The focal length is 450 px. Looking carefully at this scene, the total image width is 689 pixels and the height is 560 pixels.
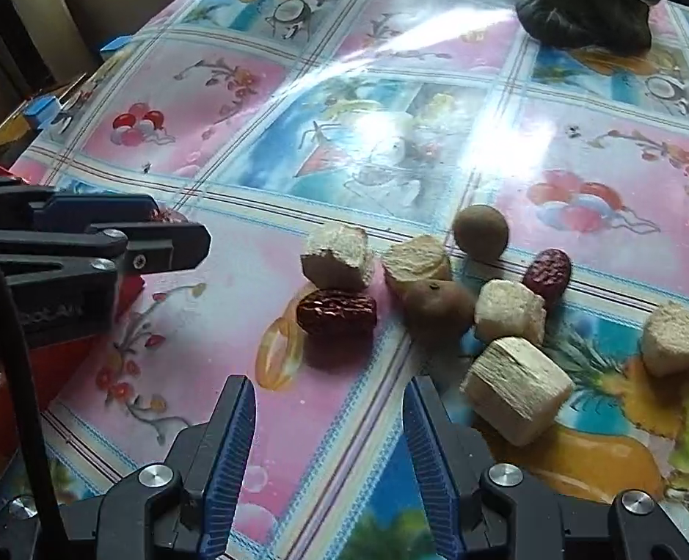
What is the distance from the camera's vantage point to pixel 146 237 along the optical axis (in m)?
0.15

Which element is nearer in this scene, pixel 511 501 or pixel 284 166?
pixel 511 501

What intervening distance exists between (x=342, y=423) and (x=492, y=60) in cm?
26.3

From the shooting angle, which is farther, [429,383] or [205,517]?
[429,383]

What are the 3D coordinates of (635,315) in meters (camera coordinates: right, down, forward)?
(0.114, 0.014, 0.152)

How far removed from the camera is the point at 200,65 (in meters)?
0.31

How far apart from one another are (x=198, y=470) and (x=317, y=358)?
92 mm

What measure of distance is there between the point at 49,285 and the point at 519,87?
274 mm

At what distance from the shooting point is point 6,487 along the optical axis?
5.93 inches

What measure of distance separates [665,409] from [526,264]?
82 mm

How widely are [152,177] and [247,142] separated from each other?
67mm

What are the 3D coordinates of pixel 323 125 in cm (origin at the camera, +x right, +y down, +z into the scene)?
(-1.2, -9.3, 26.2)

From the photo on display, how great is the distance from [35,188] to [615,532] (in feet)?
0.69

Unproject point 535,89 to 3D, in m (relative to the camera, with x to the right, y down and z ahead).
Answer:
(0.122, -0.120, 0.251)

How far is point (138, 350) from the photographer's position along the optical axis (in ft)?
0.61

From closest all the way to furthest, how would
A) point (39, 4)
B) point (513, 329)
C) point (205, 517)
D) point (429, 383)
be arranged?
point (205, 517)
point (429, 383)
point (513, 329)
point (39, 4)

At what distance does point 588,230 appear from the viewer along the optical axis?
17.9 centimetres

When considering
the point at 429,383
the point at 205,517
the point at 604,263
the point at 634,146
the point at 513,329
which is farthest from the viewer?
the point at 634,146

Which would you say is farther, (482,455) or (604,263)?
(604,263)

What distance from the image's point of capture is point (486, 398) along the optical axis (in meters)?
0.13

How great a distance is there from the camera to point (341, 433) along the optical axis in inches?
5.89

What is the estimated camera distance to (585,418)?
13.4cm

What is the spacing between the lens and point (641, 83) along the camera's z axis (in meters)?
0.24
